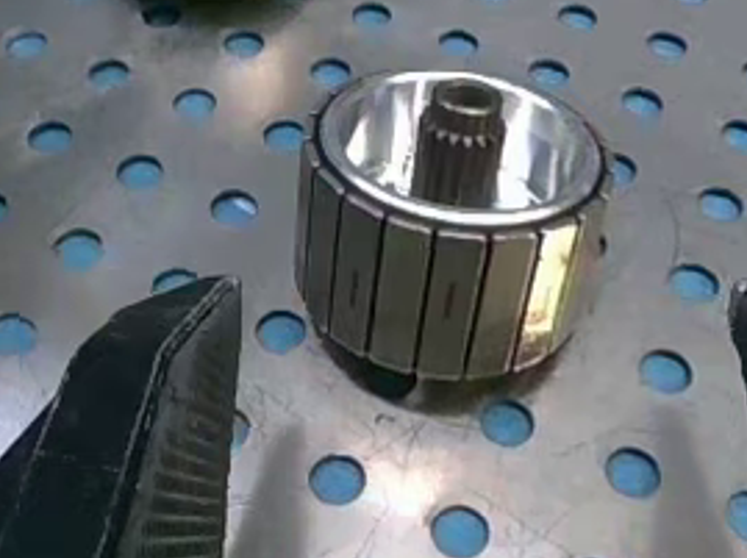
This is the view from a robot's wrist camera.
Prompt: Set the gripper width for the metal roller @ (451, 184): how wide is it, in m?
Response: The width of the metal roller @ (451, 184) is 0.035 m.

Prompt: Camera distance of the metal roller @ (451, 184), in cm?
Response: The distance from the camera to the metal roller @ (451, 184) is 12.3 cm.

